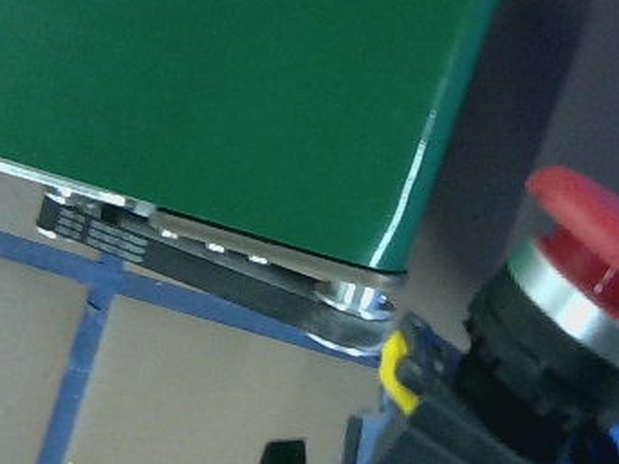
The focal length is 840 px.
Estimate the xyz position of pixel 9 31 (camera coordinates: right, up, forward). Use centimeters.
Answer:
(-8.6, 5.8, 24.4)

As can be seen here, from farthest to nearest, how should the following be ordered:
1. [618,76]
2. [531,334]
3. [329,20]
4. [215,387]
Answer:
[215,387]
[618,76]
[329,20]
[531,334]

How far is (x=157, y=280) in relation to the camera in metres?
0.333

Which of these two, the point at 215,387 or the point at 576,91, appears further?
the point at 215,387

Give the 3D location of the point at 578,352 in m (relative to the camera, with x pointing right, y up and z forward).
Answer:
(0.042, -0.019, 0.131)

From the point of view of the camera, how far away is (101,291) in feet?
1.094

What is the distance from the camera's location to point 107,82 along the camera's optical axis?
24.6 centimetres

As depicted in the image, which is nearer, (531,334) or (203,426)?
(531,334)

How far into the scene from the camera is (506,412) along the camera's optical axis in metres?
0.134

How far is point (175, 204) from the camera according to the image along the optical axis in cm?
25.2

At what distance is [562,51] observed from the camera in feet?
1.021

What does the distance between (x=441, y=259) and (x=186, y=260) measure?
0.354ft

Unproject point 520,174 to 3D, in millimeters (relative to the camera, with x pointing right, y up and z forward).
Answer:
(82, 22, 322)

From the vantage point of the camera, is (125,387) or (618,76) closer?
(618,76)

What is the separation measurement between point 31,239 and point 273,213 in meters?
0.122

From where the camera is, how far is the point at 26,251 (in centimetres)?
33.0

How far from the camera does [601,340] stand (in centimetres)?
13.0

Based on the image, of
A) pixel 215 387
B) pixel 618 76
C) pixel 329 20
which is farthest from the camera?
pixel 215 387

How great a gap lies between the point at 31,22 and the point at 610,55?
20.7cm

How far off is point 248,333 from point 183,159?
108mm

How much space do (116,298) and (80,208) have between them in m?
0.063

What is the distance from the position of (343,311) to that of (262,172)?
52 millimetres

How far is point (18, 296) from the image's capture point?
13.17 inches
